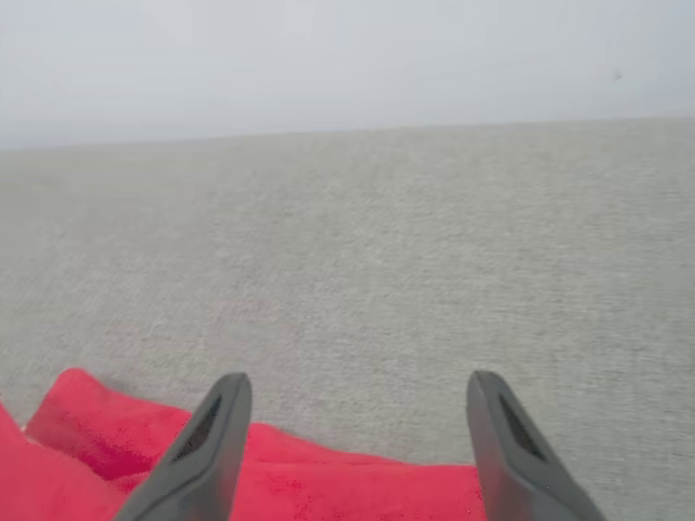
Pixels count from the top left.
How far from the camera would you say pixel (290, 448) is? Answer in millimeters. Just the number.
204
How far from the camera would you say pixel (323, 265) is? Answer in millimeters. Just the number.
283
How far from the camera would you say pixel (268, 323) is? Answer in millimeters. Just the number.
260
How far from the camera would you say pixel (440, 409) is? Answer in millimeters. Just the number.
215
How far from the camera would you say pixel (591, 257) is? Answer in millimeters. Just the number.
263
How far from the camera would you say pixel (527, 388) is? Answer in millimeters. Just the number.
216
